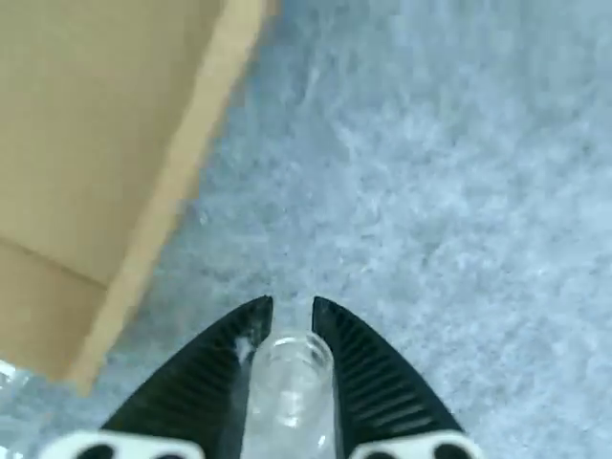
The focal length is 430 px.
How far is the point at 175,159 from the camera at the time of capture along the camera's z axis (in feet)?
0.282

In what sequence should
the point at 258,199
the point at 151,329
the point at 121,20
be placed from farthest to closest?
1. the point at 151,329
2. the point at 258,199
3. the point at 121,20

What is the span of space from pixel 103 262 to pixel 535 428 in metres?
0.176

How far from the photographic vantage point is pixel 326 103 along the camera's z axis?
12.1 centimetres

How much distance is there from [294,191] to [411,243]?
0.042m

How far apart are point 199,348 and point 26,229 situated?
0.085 m

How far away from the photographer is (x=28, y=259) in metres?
0.138

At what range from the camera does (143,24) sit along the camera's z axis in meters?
0.113

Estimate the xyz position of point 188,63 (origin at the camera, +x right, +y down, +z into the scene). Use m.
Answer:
(-0.035, -0.045, 0.117)

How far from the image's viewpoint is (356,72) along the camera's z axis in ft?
0.385

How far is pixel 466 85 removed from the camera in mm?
118

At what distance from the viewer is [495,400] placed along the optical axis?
168 mm

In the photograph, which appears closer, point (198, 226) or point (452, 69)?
point (452, 69)

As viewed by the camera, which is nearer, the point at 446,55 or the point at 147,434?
the point at 147,434

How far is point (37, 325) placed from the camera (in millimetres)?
120

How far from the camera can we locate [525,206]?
0.133 m

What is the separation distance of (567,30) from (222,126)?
3.75 inches

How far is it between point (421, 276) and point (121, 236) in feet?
0.329

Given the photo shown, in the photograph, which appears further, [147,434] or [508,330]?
[508,330]

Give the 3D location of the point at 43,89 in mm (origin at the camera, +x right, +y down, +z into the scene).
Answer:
(-77, -40, 122)

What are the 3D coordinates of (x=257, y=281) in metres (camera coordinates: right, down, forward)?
(-0.020, 0.018, 0.149)

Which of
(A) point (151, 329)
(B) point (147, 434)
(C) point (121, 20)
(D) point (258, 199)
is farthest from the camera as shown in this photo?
(A) point (151, 329)

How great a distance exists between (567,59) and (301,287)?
103 millimetres
